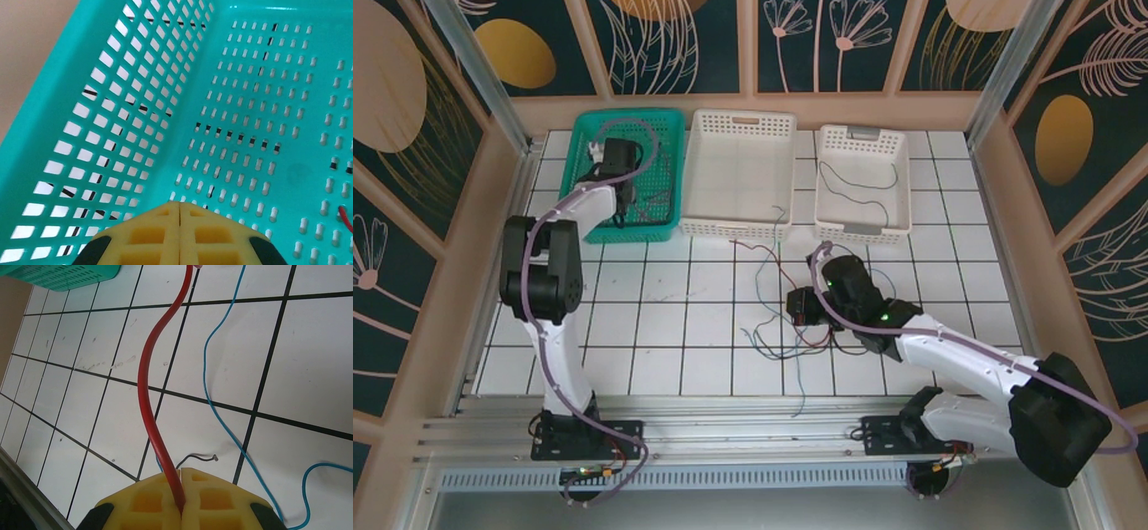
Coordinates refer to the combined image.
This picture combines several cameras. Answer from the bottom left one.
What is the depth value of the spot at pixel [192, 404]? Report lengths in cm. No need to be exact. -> 21 cm
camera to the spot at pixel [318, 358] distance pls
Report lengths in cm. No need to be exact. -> 16 cm
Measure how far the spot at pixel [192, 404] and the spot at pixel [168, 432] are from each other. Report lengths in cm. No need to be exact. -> 4 cm
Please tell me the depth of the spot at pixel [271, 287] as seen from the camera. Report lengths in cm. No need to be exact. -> 19 cm
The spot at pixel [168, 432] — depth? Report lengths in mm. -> 223 mm
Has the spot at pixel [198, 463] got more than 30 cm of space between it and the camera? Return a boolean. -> False
